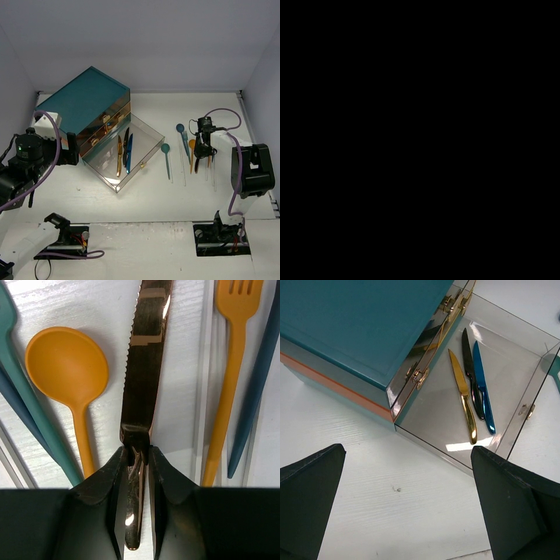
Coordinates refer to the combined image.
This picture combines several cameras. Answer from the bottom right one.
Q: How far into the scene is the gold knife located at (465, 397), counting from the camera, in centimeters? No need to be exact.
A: 48 cm
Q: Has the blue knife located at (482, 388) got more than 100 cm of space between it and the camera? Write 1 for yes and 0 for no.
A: 0
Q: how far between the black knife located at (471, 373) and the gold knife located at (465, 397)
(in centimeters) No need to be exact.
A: 6 cm
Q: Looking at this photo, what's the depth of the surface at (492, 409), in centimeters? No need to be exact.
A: 48 cm
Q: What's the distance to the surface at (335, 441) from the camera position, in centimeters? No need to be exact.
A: 45 cm
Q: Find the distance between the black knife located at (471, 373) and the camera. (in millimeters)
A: 497 mm
